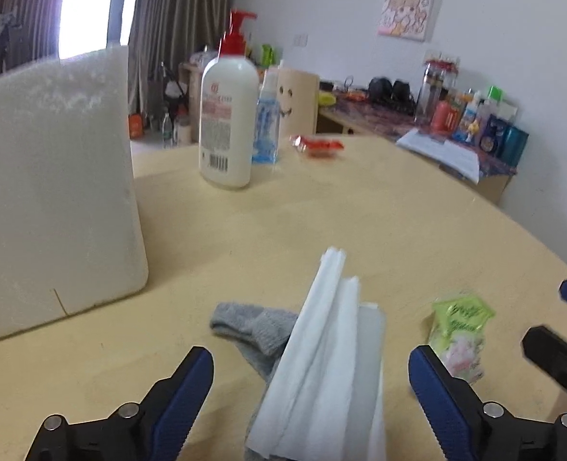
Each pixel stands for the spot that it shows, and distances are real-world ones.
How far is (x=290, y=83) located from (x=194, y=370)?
1.01 meters

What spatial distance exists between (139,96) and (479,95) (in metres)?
3.17

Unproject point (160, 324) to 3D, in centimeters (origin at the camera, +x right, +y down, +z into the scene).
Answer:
(-8.1, 5.8, 17.4)

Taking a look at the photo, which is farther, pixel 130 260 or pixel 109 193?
pixel 130 260

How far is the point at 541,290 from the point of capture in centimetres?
24.6

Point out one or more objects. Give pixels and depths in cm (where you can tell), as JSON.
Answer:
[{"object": "white foam box", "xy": [29, 218]}, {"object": "grey sock", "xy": [255, 329], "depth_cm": 14.0}, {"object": "pale wooden tabletop", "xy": [356, 204], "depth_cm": 33.6}]

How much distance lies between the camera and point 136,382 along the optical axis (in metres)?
0.14

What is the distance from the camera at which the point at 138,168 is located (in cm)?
36.4

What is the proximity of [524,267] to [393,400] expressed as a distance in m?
0.28

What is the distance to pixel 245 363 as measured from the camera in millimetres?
159

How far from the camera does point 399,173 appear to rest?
0.45 meters

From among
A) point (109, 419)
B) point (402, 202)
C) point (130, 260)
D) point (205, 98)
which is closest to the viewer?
point (109, 419)

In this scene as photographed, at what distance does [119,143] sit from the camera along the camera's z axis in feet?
0.44

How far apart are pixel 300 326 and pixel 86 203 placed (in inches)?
5.22

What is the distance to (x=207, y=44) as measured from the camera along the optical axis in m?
2.86

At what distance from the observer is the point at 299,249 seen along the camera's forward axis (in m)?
0.25

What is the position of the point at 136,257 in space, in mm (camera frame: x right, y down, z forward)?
(-96, 15, 177)

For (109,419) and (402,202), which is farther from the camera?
(402,202)
